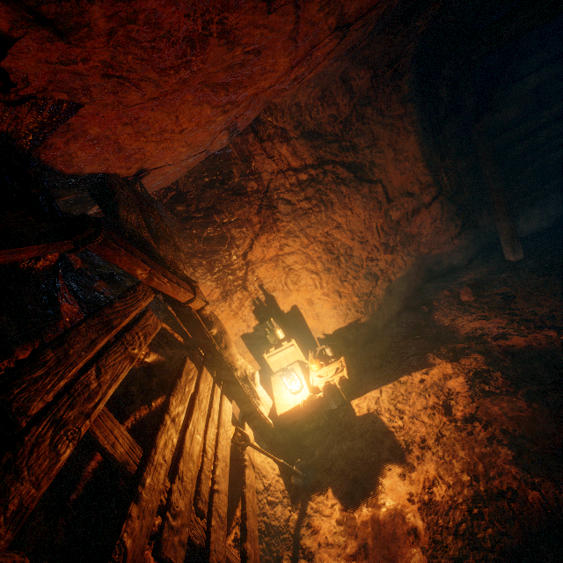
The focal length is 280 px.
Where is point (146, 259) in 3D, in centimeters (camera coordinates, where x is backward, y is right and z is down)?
(-270, -129, -22)

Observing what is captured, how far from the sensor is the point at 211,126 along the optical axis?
329cm

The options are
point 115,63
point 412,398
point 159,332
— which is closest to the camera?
point 115,63

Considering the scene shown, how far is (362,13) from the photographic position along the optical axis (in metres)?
2.43

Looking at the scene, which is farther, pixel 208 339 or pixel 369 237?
pixel 369 237

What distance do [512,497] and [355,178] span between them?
4822mm

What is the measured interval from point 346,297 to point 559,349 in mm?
3179

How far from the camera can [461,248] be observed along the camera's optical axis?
20.8 feet

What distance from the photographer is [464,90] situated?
4840 millimetres

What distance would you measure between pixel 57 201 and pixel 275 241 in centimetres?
328

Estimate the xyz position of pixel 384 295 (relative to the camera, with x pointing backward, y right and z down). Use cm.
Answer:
(-609, 224, 29)

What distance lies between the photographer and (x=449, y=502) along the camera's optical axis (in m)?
2.74

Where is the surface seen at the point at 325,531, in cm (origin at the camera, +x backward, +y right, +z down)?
(-314, 49, 279)

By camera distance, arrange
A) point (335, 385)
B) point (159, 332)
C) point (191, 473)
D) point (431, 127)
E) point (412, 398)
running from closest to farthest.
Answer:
point (191, 473), point (159, 332), point (412, 398), point (335, 385), point (431, 127)

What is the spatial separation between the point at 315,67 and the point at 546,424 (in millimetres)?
4598

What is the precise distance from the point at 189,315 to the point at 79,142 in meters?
2.09

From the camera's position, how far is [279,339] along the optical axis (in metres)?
5.55

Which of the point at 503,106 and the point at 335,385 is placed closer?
the point at 335,385

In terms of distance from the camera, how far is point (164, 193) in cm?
509

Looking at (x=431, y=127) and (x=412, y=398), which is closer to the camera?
(x=412, y=398)

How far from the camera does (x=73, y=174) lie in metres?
2.74

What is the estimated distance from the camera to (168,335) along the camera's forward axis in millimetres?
3625

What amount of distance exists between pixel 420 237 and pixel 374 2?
4.76 metres
